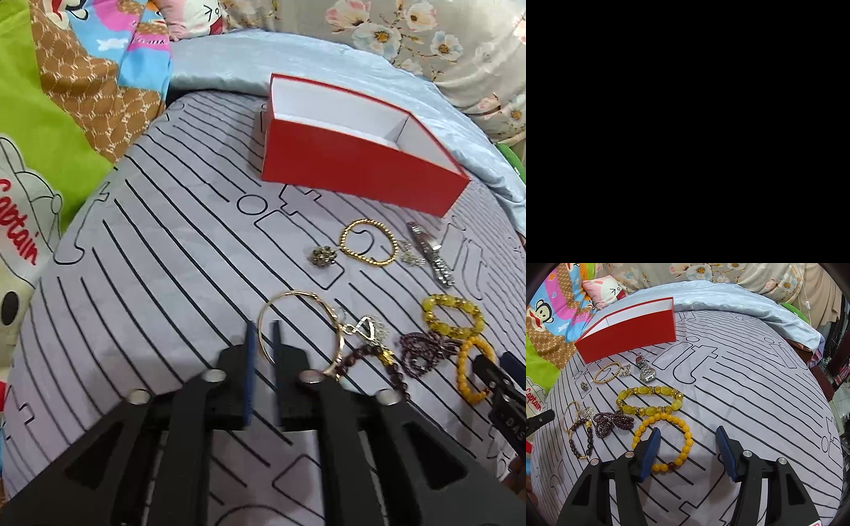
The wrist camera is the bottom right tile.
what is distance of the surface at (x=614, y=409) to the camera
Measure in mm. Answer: I'd say 146 mm.
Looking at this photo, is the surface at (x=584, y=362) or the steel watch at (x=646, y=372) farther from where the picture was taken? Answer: The surface at (x=584, y=362), it's more distant.
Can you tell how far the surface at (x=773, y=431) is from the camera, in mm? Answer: 115 mm or so.
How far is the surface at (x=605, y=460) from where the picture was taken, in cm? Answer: The depth is 10.7 cm.
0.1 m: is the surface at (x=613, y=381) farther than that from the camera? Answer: Yes
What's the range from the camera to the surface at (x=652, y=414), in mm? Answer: It's 137 mm away.
